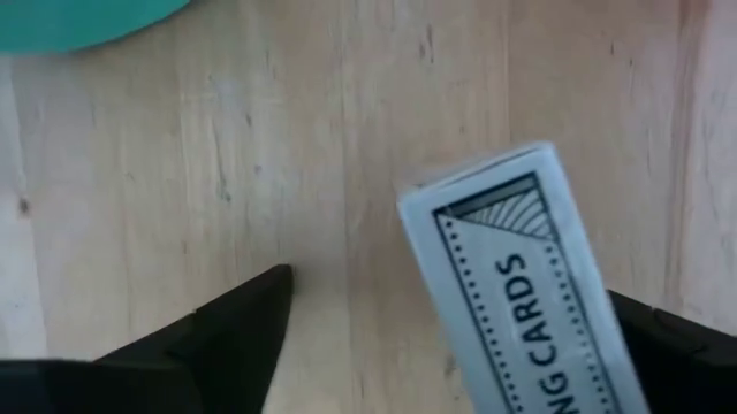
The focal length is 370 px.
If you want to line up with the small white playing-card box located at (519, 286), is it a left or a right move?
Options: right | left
right
